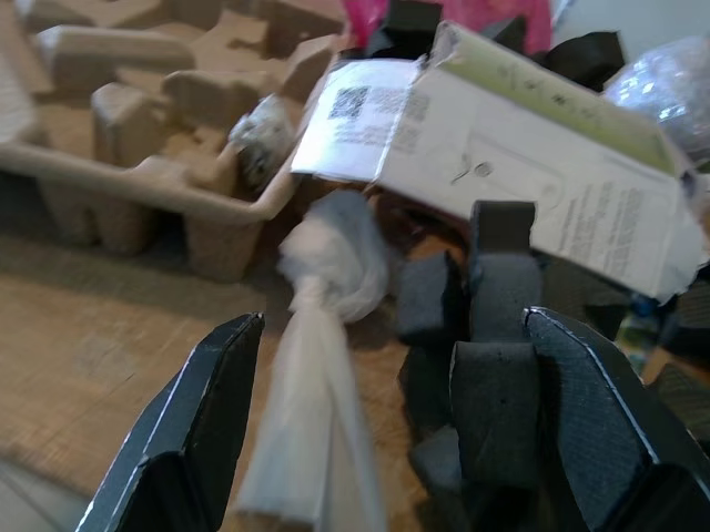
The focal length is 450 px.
<question>Assess if the twisted white wrapper at (313, 366) is at a larger distance from the camera than point (524, 292).</question>
<answer>Yes</answer>
<question>Assess if point (318, 341) is at a larger distance from the camera than point (596, 491).</question>
<answer>Yes</answer>
<question>Assess if point (312, 335) is at a larger distance from the camera than point (214, 417).</question>
<answer>Yes</answer>
<question>Assess if point (468, 292) is at a larger distance from the camera than point (487, 406).</question>
<answer>Yes</answer>
<question>dist the twisted white wrapper at (313, 366) to point (487, 406) in millimetres? Tell me briefly.</question>
<answer>It's about 68mm.</answer>
<question>Point (214, 417) and point (312, 335): distance in millimetres? Tell me briefly.</question>
<answer>88mm or so.</answer>
